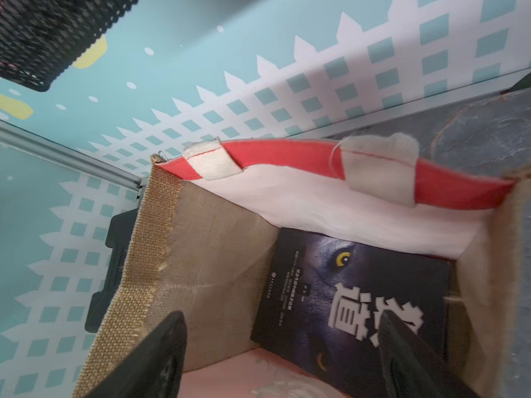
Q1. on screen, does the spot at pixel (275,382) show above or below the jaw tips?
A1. below

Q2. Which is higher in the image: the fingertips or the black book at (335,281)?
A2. the black book at (335,281)

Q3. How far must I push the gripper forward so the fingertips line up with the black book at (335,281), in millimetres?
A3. 165mm

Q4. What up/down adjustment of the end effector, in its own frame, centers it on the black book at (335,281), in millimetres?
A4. 144mm down

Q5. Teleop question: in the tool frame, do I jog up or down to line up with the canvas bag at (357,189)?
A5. up

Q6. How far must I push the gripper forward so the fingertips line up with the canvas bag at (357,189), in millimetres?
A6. 72mm

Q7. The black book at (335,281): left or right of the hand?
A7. right

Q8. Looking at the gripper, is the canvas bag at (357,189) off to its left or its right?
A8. right

